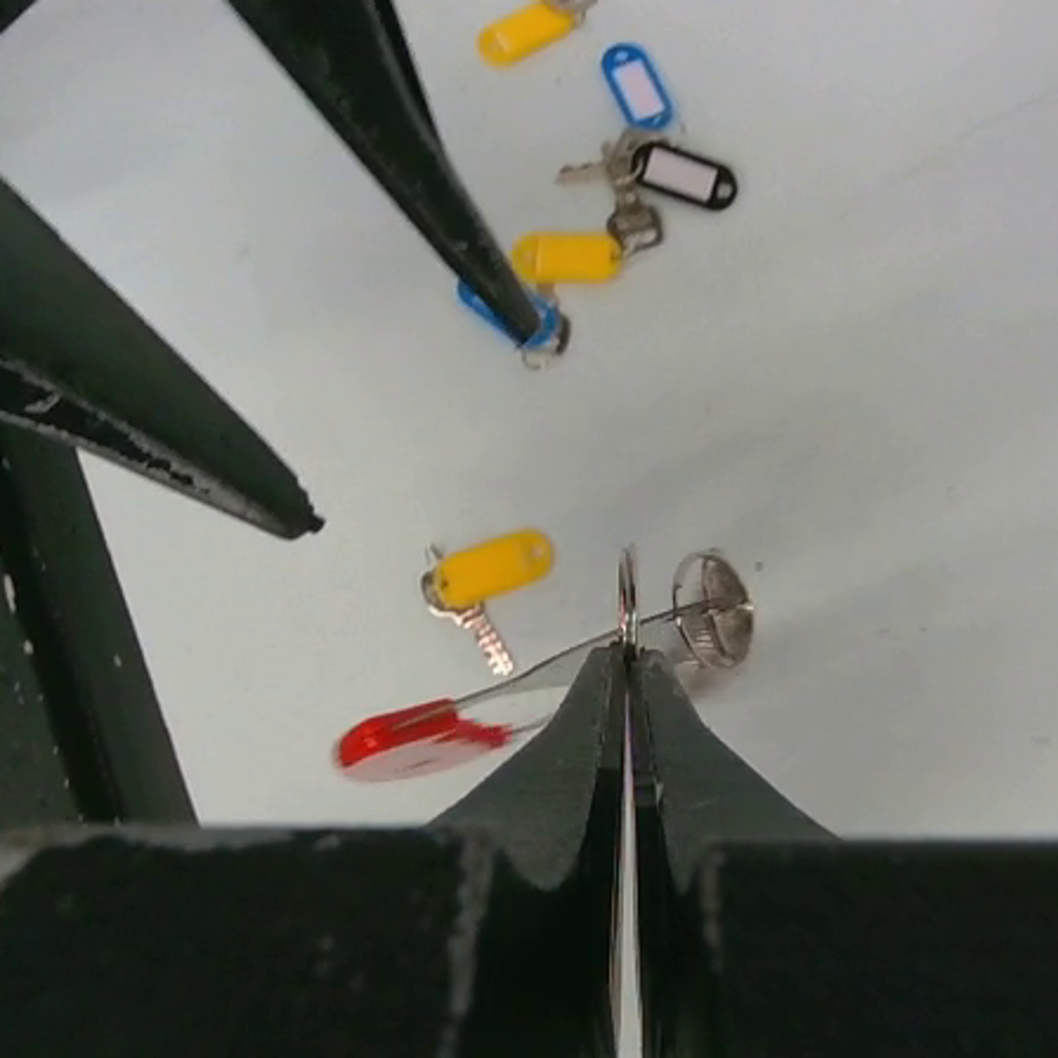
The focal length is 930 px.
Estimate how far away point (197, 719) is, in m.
0.372
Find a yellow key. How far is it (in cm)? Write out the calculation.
Location: (487, 570)
Edge pixels: (430, 591), (551, 549)
Apparent size = sqrt((551 - 430)^2 + (591 - 549)^2) = 128 px
Actual size: about 5.2 cm
Depth = focal length * actual size / apparent size = 930 * 5.2 / 128 = 37.8 cm
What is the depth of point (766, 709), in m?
0.372
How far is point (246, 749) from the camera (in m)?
0.370
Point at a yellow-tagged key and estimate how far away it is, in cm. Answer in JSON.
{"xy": [534, 27], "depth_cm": 42.0}
